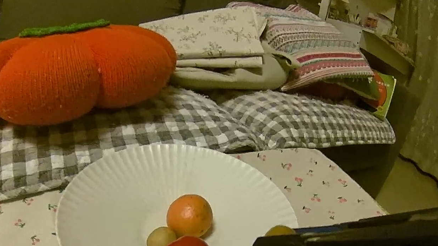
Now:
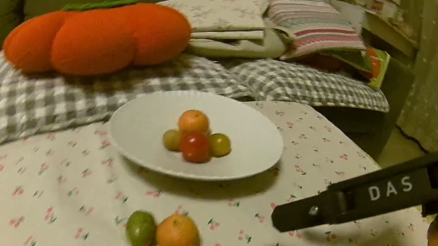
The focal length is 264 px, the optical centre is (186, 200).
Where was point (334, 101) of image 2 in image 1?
[343, 139]
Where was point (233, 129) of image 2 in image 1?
[230, 201]
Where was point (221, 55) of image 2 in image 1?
[212, 87]
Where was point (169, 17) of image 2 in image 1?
[145, 46]
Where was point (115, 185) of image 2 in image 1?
out of view
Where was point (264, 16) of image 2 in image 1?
[262, 39]
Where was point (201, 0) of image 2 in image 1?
[189, 21]
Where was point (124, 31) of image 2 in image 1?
[85, 65]
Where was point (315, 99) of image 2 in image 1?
[323, 140]
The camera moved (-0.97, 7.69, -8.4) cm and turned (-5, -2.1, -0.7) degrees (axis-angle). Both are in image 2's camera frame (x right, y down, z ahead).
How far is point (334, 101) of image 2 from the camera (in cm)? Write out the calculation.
In image 1: (343, 139)
Lens distortion: too large to triangulate
Estimated depth: about 53.7 cm
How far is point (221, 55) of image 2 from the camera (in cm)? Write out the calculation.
In image 1: (212, 87)
Lens distortion: too large to triangulate
Estimated depth: about 56.5 cm
